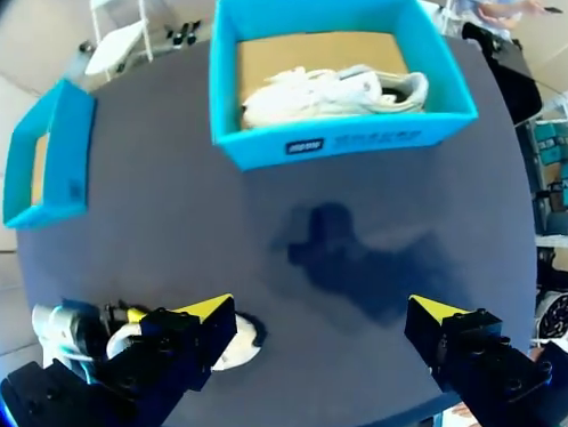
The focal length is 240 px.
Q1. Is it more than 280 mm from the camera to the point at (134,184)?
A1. yes

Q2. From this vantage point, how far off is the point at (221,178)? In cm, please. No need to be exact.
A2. 41

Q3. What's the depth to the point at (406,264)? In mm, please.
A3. 380

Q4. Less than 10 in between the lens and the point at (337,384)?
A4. no

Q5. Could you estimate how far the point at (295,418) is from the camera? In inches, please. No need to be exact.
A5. 15

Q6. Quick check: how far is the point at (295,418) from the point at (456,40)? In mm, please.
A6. 1026

